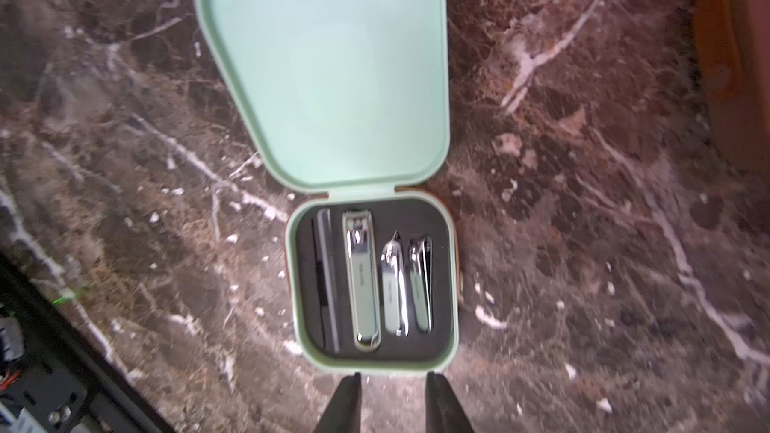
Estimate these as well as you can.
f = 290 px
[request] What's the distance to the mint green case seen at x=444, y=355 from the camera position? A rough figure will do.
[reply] 18 centimetres or so.
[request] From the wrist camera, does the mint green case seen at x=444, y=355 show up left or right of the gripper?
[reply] I'd say right.
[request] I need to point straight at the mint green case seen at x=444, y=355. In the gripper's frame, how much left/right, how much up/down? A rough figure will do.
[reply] It's 3 centimetres to the right and 6 centimetres down in the gripper's frame.
